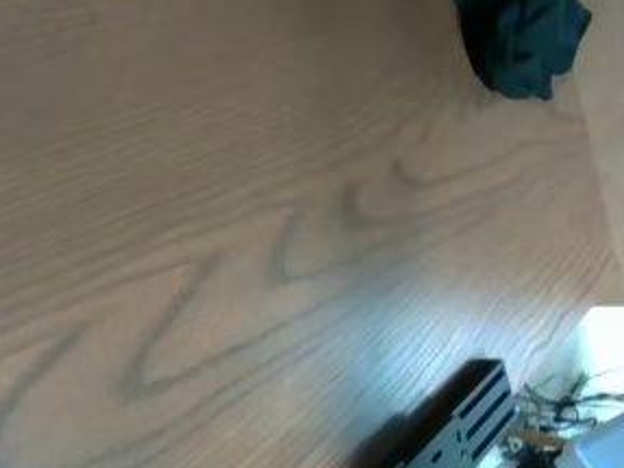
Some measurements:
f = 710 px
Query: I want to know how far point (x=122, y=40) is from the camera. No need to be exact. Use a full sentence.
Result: From where the picture was taken, point (x=122, y=40) is about 41 centimeters away.
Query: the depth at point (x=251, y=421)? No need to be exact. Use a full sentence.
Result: Point (x=251, y=421) lies at roughly 46 centimeters from the camera.
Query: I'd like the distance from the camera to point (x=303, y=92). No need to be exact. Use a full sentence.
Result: The camera sees point (x=303, y=92) at a depth of 53 centimeters.
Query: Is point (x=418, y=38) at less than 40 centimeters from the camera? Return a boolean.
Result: false
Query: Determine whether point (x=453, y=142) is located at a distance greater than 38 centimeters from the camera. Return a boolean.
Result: true
